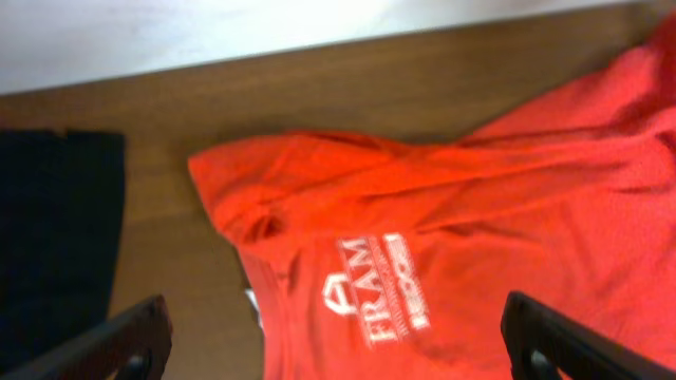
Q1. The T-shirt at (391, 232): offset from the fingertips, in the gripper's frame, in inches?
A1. right 2.0 in, down 4.4 in, forward 8.3 in

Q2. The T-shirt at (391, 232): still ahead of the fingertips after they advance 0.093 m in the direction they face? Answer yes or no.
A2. yes

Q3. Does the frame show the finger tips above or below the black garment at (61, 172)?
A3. below

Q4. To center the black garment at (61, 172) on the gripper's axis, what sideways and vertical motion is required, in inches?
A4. left 10.3 in, down 2.1 in

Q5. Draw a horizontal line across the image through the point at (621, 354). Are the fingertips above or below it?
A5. above

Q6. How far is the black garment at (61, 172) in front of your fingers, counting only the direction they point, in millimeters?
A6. 224 mm

